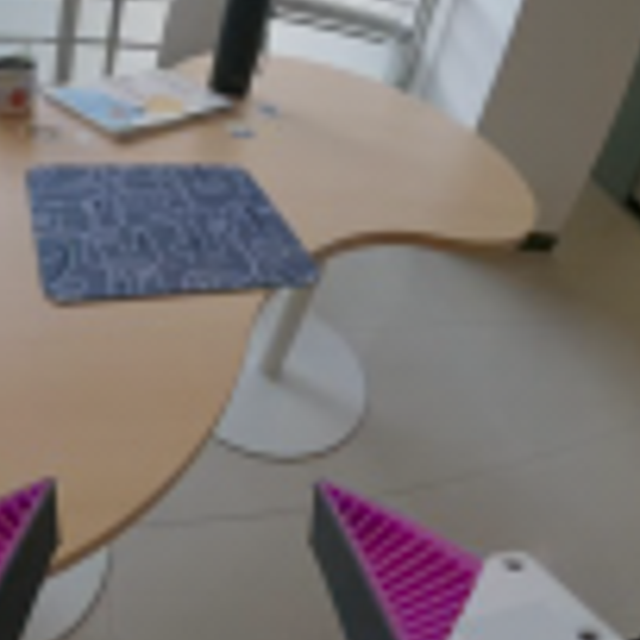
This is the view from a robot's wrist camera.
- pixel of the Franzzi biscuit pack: No Franzzi biscuit pack visible
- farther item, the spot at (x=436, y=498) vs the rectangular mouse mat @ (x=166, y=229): The spot at (x=436, y=498)
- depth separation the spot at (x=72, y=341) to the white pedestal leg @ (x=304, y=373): 1.15 m
